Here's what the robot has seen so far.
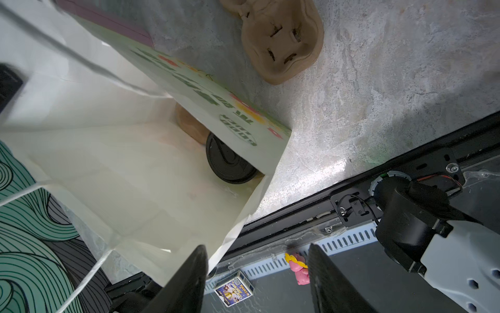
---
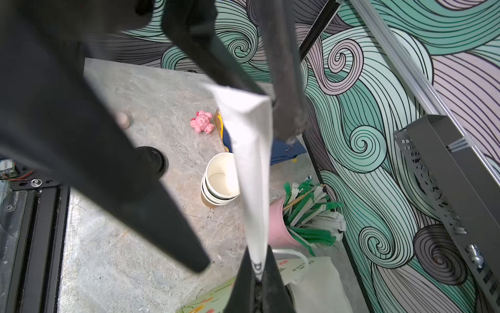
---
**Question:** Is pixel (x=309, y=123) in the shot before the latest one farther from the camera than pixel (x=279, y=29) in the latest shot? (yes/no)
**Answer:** yes

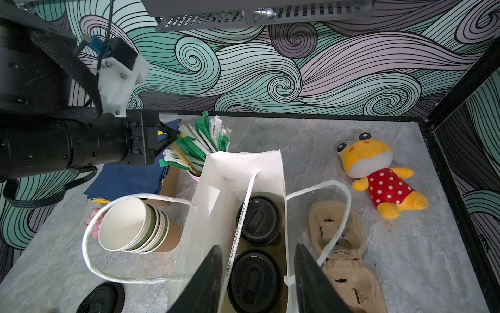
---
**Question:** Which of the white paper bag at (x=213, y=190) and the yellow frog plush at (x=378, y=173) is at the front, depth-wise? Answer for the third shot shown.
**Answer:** the white paper bag

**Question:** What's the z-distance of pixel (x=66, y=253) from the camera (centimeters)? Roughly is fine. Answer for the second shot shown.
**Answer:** 33 centimeters

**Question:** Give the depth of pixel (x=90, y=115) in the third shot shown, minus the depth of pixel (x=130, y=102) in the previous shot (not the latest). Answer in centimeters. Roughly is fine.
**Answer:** -32 centimeters

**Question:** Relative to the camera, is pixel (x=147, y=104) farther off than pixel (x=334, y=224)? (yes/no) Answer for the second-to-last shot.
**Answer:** yes

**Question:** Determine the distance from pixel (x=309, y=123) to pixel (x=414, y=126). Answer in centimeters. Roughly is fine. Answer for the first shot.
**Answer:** 17 centimeters

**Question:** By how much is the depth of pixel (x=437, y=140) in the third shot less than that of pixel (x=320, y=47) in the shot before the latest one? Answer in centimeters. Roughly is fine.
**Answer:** 15 centimeters

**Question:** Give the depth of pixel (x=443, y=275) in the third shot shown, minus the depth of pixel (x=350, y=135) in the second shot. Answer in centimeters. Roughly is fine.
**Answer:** -26 centimeters

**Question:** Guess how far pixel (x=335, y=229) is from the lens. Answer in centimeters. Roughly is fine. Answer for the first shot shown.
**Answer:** 36 centimeters

